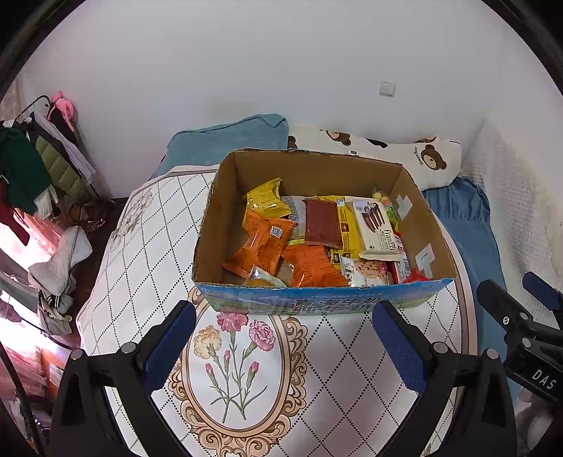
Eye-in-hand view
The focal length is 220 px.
Tell me if the spot at (x=365, y=293) is beyond 0.095 m from the camera. Write 1 for yes and 0 for no.

1

Does the spot at (x=275, y=260) lie farther from the camera than the spot at (x=201, y=82)? Write 1 for yes and 0 for no.

0

I'm wondering how far the spot at (x=275, y=260) is from the spot at (x=365, y=293). (Unit: m) Just the number.

0.149

